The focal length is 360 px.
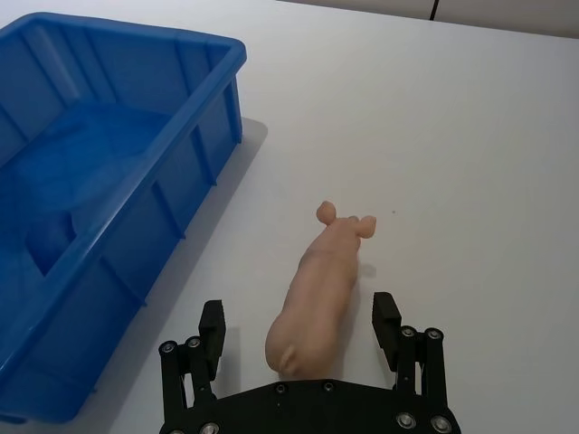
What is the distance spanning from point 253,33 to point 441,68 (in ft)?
0.67

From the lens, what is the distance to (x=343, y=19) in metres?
0.41

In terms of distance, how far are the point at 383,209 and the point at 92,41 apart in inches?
9.85

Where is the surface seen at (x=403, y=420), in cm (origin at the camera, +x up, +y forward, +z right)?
(-5.8, 10.0, 3.3)

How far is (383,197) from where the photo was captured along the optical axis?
255 millimetres

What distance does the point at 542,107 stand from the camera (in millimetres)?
312

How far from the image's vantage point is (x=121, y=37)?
0.843 ft

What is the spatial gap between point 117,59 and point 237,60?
0.11 meters

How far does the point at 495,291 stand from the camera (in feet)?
0.69

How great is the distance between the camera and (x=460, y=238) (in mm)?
232

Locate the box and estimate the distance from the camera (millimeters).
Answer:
(182, 193), 218 millimeters

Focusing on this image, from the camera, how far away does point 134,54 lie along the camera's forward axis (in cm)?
26.5

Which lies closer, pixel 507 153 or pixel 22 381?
pixel 22 381

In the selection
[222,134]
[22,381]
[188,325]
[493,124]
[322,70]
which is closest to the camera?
[22,381]

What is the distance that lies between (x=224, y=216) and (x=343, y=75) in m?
0.20

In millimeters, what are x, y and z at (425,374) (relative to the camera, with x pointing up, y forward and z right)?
(-60, 136, 53)

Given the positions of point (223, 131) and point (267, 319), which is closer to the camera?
point (267, 319)

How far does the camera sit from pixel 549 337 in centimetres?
19.2
